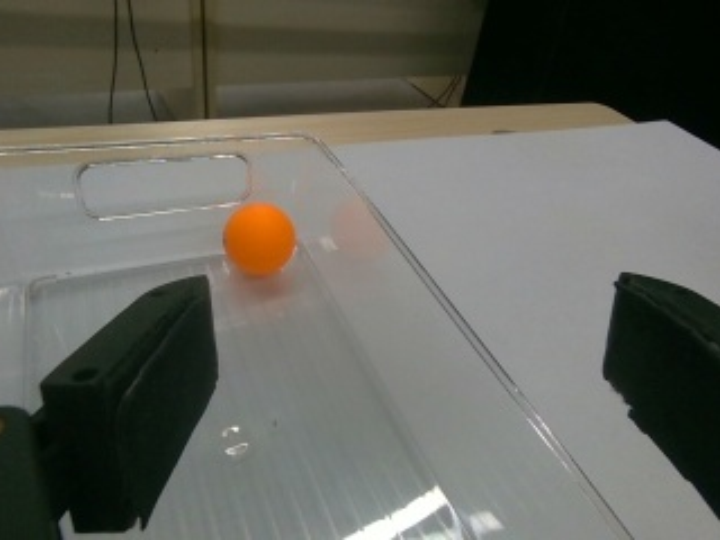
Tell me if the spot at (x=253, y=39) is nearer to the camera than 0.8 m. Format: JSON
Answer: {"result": false}
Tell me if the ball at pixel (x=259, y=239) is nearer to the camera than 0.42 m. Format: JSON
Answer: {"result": true}
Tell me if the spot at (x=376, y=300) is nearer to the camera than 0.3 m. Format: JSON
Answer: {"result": true}
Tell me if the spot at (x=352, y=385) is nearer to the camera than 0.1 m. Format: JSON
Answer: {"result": false}
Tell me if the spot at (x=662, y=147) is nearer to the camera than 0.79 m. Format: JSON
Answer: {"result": true}
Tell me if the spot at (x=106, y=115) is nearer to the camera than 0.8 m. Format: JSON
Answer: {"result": false}
